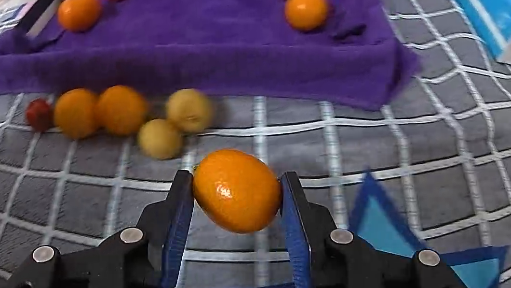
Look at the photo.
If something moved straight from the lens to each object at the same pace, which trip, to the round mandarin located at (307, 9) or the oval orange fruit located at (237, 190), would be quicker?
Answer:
the oval orange fruit
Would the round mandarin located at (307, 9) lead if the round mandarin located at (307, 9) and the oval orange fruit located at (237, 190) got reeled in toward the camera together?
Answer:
no
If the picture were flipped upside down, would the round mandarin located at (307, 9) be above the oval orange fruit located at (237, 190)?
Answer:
no
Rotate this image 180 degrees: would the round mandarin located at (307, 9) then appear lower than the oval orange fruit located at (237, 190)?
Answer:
yes
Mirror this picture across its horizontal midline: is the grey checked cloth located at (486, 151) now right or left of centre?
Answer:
right
